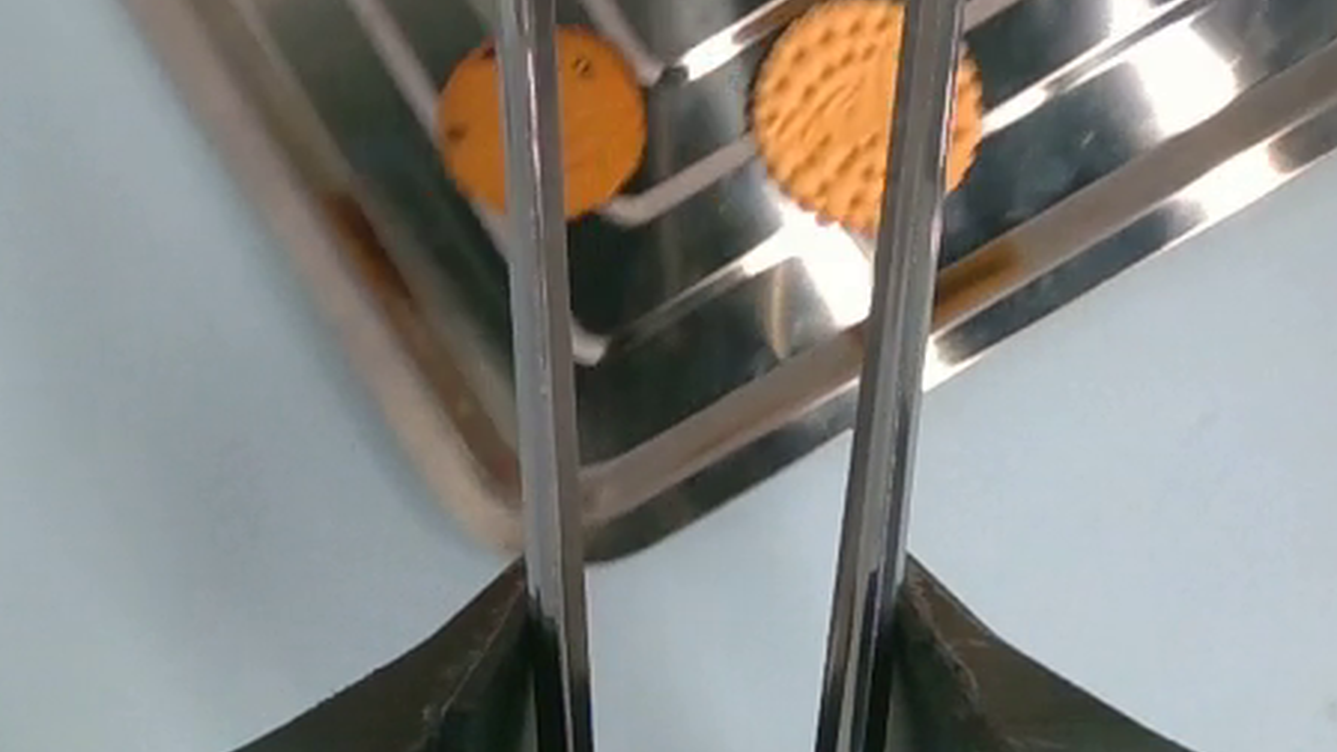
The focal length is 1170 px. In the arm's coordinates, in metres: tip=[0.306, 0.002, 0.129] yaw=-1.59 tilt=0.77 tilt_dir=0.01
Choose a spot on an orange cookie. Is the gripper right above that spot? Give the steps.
Orange cookie: pixel (828, 79)
Where the gripper would land: (736, 463)
Error right in the image ≈ 0.019 m
Error up in the image ≈ 0.081 m
Image right, in the arm's axes = (cos(yaw), sin(yaw)) = (cos(-1.59), sin(-1.59)) = (-0.019, -1.000)
Image up, in the arm's axes = (-sin(yaw), cos(yaw)) = (1.000, -0.019)
Move = error right × image right + error up × image up = 0.019 × (-0.019, -1.000) + 0.081 × (1.000, -0.019) = (0.081, -0.021) m
Goal = tip + move = (0.306, 0.002) + (0.081, -0.021) = (0.387, -0.019) m
Distance to move = √(0.081² + (-0.021)²) = 0.084 m
Lined up (within 0.02 m)? 0.084 ≥ 0.02, so no
